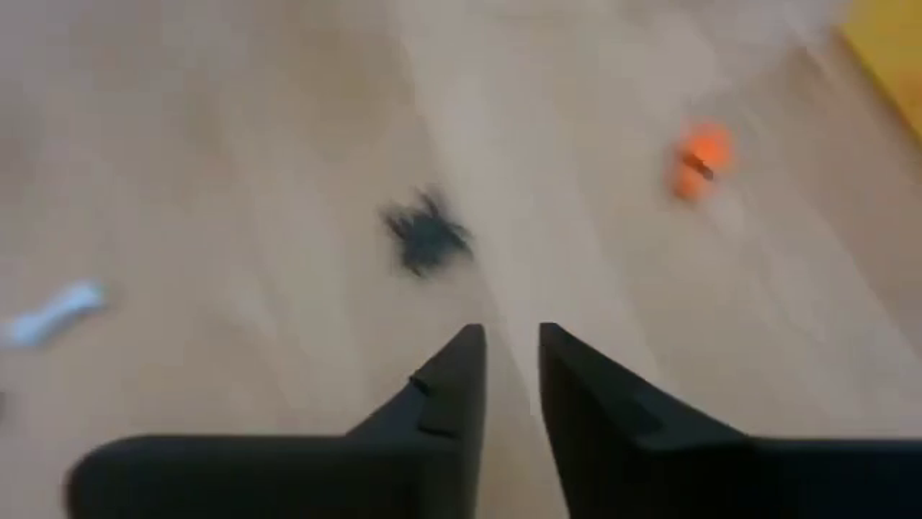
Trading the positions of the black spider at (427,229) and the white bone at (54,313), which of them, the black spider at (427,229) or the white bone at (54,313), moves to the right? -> the white bone
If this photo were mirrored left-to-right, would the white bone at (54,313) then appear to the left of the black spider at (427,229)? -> no
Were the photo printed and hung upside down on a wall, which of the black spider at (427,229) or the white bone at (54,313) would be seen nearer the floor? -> the black spider
